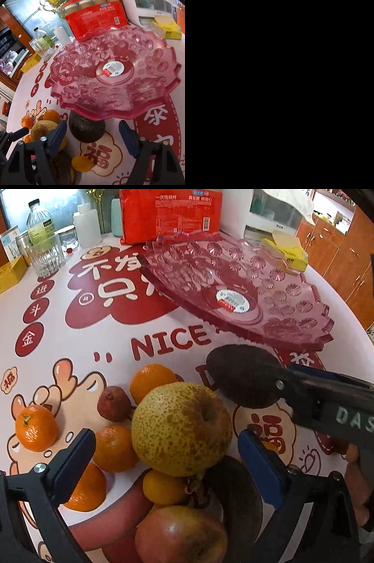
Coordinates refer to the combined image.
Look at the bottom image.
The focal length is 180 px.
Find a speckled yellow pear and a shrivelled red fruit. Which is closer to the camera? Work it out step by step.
Speckled yellow pear: at (180, 428), depth ≈ 9.5 cm
Shrivelled red fruit: at (113, 403), depth ≈ 14.7 cm
Compare the depths: 9.5 < 14.7
Closer: speckled yellow pear
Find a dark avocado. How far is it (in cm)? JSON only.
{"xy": [242, 375], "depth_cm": 14.0}
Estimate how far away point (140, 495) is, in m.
0.13
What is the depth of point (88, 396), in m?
0.17
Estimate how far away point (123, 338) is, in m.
0.20
